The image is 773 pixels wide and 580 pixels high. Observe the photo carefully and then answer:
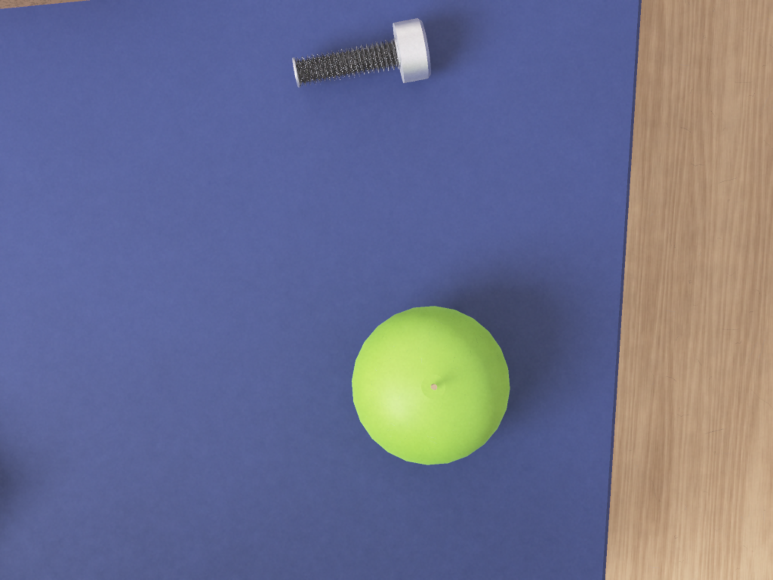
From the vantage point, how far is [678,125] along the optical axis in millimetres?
1186

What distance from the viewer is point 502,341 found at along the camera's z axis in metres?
0.476

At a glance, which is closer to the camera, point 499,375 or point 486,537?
point 499,375

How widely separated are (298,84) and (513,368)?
0.598 ft

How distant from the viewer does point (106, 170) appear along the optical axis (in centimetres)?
48.5

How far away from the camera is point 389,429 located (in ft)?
1.360

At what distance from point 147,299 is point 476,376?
0.181 meters

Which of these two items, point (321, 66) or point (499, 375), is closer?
point (499, 375)

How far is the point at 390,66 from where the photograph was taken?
1.547 feet

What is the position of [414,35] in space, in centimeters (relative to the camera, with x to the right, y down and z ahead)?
(1.4, -12.6, 45.8)

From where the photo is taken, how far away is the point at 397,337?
0.417m

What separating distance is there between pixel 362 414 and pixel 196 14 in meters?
0.232

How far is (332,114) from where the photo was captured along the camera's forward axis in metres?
0.486

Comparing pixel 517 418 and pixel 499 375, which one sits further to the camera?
pixel 517 418

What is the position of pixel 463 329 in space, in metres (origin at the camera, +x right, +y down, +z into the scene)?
(0.035, 0.018, 0.419)

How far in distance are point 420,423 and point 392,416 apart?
0.044ft

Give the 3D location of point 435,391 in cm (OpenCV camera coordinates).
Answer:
(2.2, 4.5, 40.6)

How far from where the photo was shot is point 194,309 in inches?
18.85

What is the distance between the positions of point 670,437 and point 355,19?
32.69 inches

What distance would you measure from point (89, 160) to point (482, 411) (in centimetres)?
24.5

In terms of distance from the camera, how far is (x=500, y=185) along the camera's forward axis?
1.582 ft
